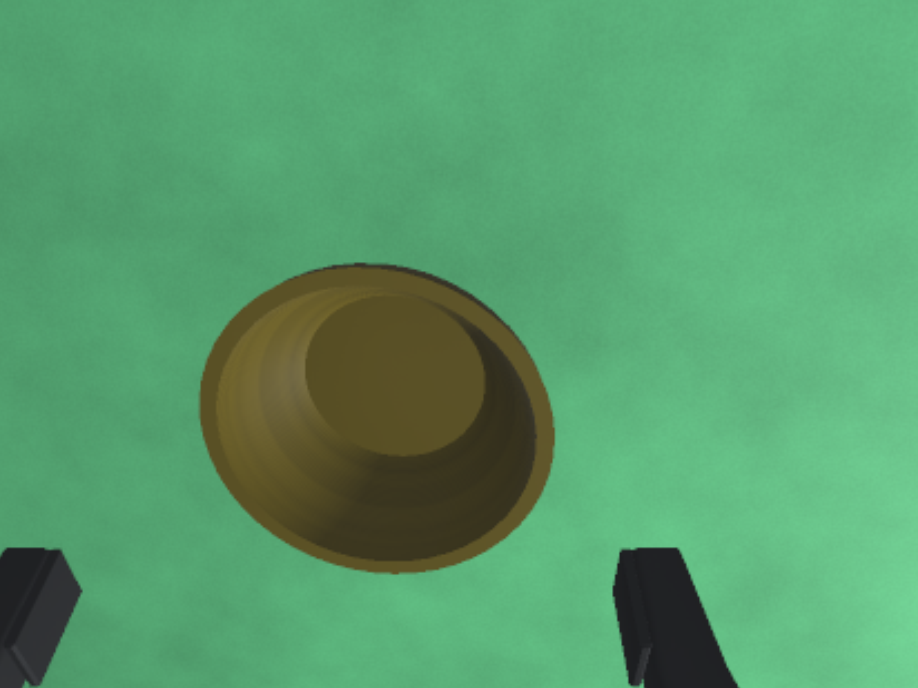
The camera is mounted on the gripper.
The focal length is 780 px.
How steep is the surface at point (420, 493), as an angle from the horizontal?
~59°
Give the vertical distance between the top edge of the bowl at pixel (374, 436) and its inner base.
~0.027 meters
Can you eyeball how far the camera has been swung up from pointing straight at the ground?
~26°
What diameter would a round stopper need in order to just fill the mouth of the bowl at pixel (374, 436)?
~0.073 meters
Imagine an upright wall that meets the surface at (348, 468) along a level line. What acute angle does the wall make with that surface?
~34°
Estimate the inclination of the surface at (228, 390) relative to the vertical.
~16°
